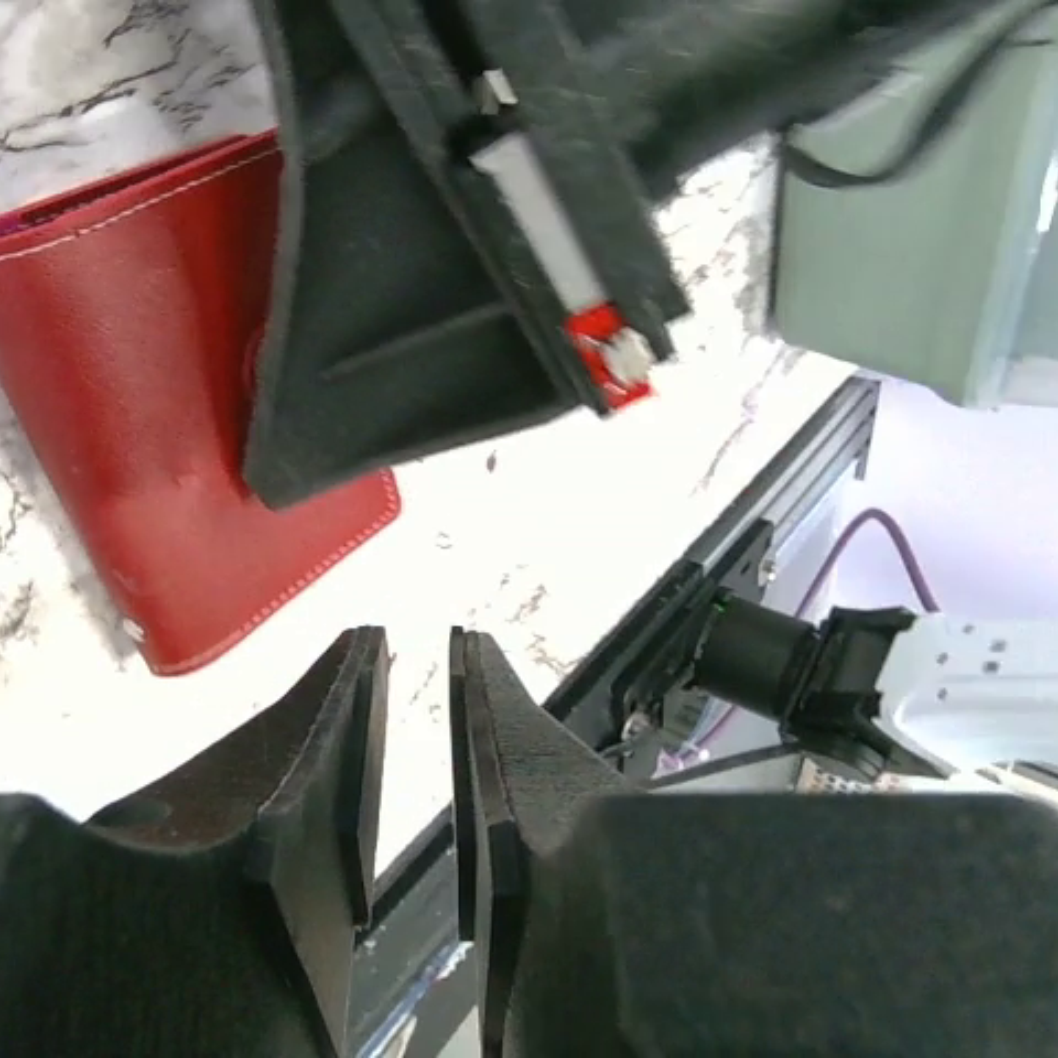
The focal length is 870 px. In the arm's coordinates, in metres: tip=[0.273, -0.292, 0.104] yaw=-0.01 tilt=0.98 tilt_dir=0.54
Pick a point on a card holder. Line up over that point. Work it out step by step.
Card holder: pixel (113, 296)
Spot straight below the gripper: (175, 545)
Gap right in the picture ≈ -0.009 m
Gap up in the picture ≈ 0.055 m
Picture right, in the arm's axes = (cos(yaw), sin(yaw)) = (cos(-0.01), sin(-0.01)) = (1.000, -0.010)
Picture up, in the arm's axes = (-sin(yaw), cos(yaw)) = (0.010, 1.000)
Move = gap right × picture right + gap up × picture up = -0.009 × (1.000, -0.010) + 0.055 × (0.010, 1.000) = (-0.008, 0.055) m
Goal = tip + move = (0.273, -0.292) + (-0.008, 0.055) = (0.265, -0.237) m
Distance to move = √((-0.008)² + 0.055²) = 0.056 m
Already lined up (within 0.02 m)? 0.056 ≥ 0.02, so no
